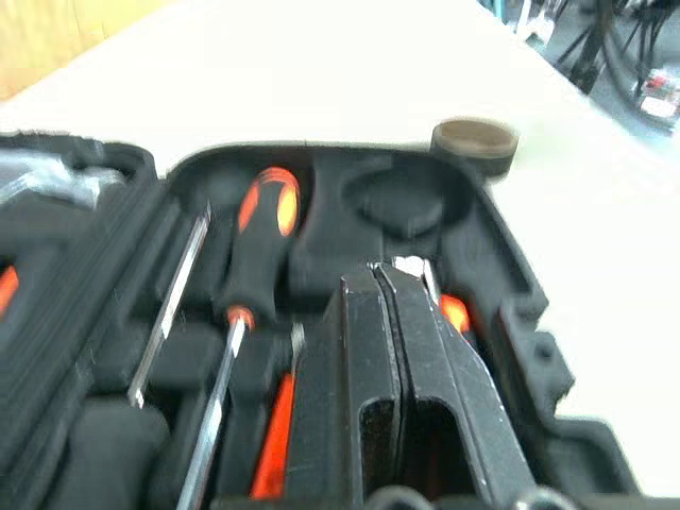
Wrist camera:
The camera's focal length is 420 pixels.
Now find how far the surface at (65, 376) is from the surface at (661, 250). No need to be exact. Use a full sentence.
As the crow flies, the surface at (661, 250) to the surface at (65, 376) is 231 millimetres.

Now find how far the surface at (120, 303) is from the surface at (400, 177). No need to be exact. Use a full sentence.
As the crow flies, the surface at (400, 177) to the surface at (120, 303) is 129 millimetres.

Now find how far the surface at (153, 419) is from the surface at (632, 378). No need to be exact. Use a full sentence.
As the crow flies, the surface at (632, 378) to the surface at (153, 419) is 147 millimetres.

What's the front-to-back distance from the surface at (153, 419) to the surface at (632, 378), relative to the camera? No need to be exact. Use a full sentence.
The depth gap between the surface at (153, 419) and the farther surface at (632, 378) is 32 millimetres.

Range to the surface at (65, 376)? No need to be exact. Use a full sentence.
Looking through the camera, the surface at (65, 376) is about 111 millimetres away.

